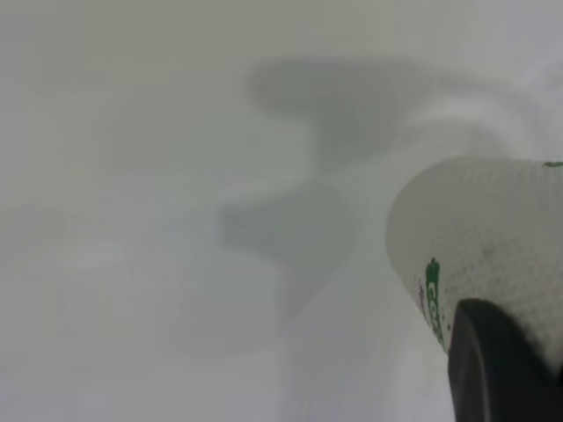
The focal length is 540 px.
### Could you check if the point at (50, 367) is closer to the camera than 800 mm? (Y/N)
Y

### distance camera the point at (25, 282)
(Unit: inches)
The depth is 14.0 in.

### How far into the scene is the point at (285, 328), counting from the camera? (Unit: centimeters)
34.0 cm from the camera.

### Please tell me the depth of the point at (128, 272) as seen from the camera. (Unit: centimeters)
Around 34.7 cm.

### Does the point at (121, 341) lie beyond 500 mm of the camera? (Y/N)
N

